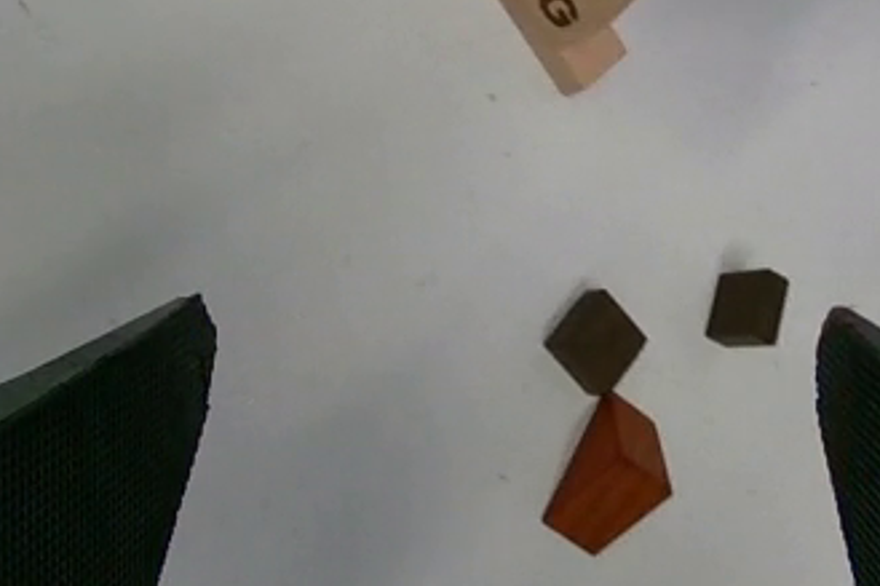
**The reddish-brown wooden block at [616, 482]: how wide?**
approx. 3.7 centimetres

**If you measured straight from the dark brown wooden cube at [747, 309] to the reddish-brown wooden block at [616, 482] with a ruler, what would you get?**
approx. 9.6 centimetres

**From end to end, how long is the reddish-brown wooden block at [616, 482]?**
approx. 5.6 centimetres

